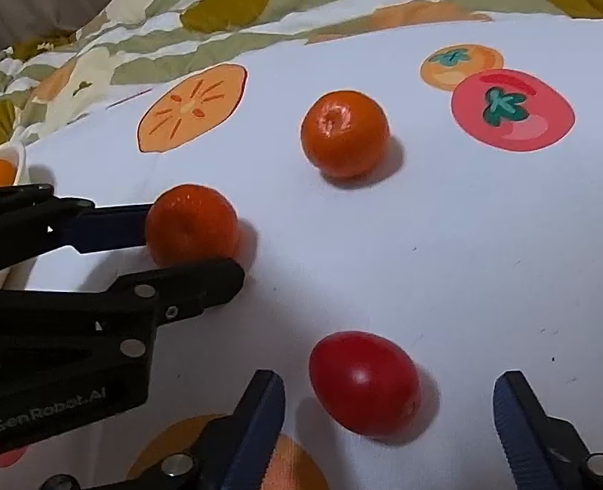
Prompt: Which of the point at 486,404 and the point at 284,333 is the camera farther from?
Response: the point at 284,333

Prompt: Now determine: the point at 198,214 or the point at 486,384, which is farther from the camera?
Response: the point at 198,214

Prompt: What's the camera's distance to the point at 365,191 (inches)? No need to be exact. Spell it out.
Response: seven inches

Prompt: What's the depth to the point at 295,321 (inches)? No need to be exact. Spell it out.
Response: six inches

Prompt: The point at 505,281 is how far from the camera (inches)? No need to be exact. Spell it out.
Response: five inches

